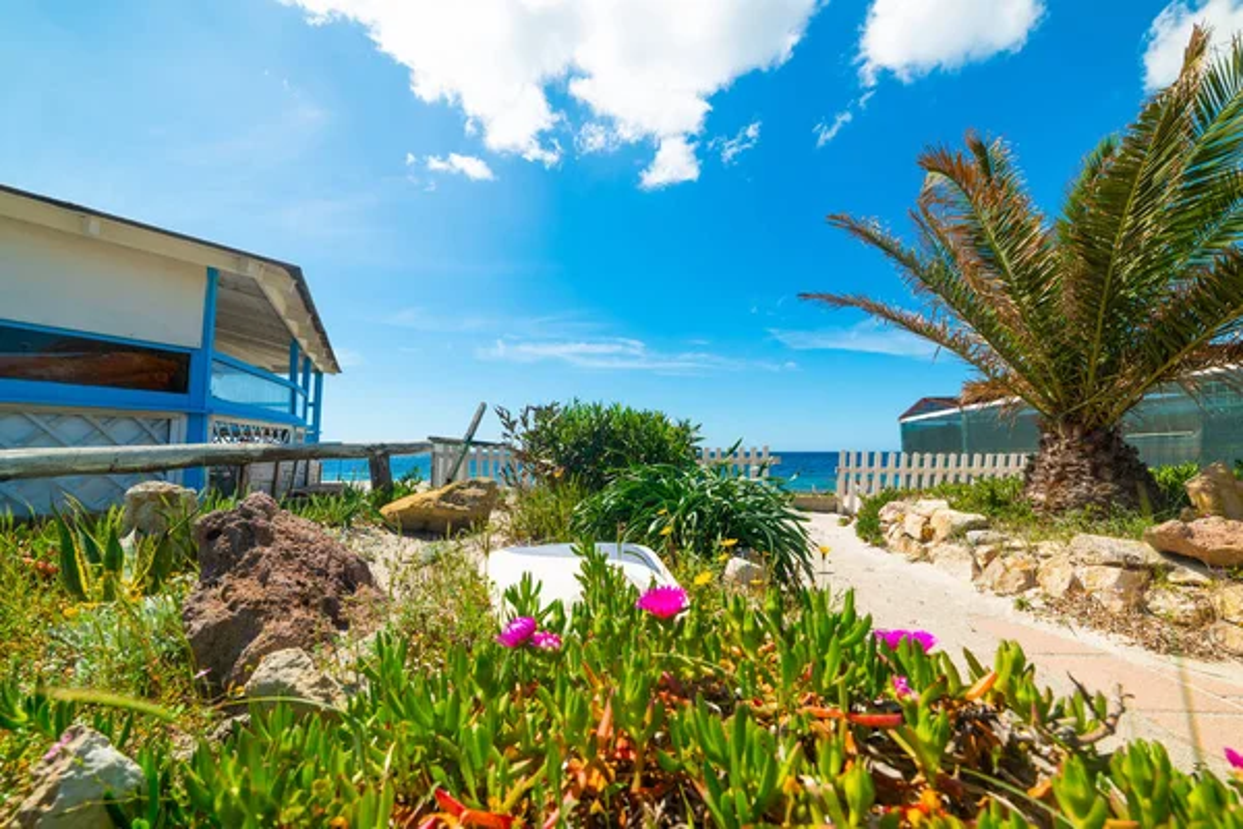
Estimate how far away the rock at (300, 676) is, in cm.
148.4
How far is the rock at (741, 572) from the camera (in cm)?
324.6
